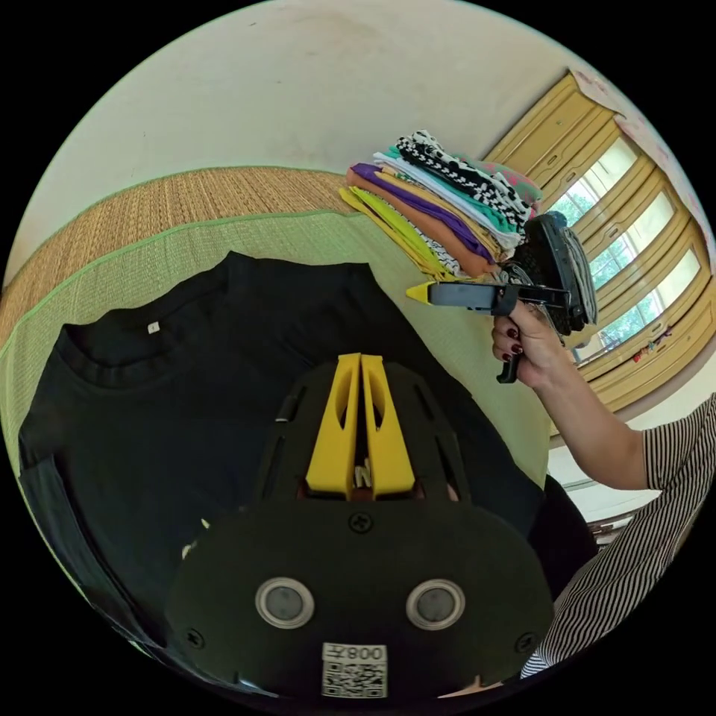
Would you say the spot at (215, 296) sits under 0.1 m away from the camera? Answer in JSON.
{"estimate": false}

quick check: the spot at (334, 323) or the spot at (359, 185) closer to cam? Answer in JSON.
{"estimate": "spot at (334, 323)"}

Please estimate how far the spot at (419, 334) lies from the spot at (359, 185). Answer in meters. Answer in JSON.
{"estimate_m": 0.476}

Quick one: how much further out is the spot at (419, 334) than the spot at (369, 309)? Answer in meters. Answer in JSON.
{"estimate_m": 0.054}

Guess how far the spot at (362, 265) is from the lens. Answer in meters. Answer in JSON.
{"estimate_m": 0.340}

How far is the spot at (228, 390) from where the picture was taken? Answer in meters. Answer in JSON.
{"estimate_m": 0.183}

